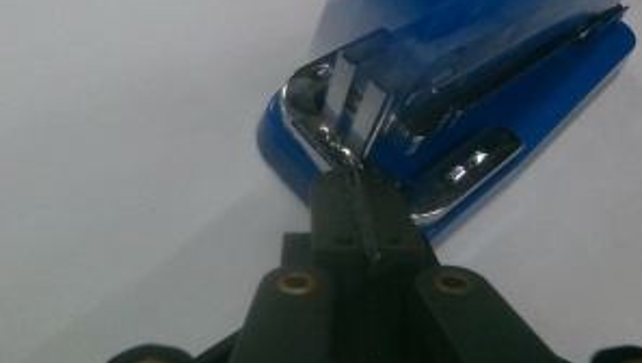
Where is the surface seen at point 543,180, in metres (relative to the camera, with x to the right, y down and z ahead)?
(0.065, 0.000, 0.139)

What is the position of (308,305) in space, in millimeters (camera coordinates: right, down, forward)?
(-2, 17, 64)

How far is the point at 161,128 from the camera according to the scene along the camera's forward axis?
124mm

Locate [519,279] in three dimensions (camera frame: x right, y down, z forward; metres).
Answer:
(0.050, 0.025, 0.119)

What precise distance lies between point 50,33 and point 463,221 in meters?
0.13

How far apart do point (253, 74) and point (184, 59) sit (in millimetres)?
21

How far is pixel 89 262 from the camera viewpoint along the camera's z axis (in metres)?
0.10

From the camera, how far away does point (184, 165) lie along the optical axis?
0.12m

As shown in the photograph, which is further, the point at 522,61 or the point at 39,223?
the point at 522,61

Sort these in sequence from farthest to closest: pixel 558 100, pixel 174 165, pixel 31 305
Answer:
pixel 558 100
pixel 174 165
pixel 31 305

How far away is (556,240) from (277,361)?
0.328 ft

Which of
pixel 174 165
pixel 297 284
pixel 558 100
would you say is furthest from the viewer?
pixel 558 100

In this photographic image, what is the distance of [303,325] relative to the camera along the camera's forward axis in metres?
0.06

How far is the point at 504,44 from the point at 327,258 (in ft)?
0.25

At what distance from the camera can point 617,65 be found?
161 millimetres

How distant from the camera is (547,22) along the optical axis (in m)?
0.13

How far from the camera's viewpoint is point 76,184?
111 millimetres

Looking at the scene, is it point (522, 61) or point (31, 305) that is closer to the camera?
point (31, 305)

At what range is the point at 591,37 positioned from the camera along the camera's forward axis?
0.15 metres

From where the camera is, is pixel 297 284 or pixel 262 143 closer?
pixel 297 284

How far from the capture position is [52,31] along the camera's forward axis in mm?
136

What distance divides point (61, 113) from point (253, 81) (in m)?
0.05

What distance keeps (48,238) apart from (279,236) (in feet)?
0.17
